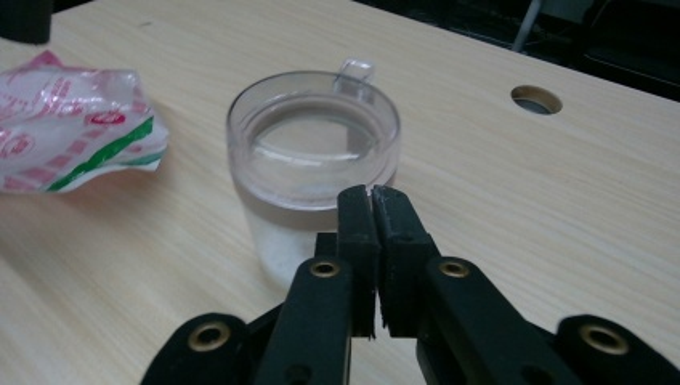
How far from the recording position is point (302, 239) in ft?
0.486

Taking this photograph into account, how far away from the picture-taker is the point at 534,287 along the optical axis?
218 millimetres

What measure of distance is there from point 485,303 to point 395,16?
1.566 ft

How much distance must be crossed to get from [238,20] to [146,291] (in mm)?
361

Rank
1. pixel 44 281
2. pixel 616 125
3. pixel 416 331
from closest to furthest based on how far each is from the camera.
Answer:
pixel 416 331 → pixel 44 281 → pixel 616 125

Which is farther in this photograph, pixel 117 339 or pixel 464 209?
pixel 464 209

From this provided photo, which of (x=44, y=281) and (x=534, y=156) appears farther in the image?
(x=534, y=156)

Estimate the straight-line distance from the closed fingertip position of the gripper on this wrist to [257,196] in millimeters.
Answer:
41

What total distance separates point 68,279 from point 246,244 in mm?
108

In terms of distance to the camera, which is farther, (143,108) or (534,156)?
(534,156)

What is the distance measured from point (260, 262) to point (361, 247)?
15.2cm

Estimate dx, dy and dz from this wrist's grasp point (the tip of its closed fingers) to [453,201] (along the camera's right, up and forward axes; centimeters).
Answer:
(7.6, 0.0, 14.9)

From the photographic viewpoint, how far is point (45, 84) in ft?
0.832

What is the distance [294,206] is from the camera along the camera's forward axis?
0.123 m

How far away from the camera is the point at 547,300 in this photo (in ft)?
0.699

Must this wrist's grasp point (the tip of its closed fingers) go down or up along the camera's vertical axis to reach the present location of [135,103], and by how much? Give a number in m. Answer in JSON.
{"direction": "up", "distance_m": 0.070}

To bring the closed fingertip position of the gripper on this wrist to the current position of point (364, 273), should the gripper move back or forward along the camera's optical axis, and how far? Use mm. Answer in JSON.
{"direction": "back", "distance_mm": 37}

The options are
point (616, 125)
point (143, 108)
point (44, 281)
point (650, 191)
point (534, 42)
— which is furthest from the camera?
point (534, 42)

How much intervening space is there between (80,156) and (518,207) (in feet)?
0.971

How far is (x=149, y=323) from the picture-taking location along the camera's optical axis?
0.196m

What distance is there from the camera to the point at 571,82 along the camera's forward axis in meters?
0.373

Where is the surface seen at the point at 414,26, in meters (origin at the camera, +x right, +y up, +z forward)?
(0.096, 0.212, 0.445)

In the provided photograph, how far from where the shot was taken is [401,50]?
40.4 cm

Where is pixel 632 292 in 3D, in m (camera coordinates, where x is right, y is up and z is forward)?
(0.185, -0.064, 0.218)

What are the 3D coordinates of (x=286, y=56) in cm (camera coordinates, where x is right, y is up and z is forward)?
(-5.9, 14.9, 38.5)

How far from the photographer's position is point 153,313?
200 millimetres

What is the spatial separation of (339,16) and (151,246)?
0.371 metres
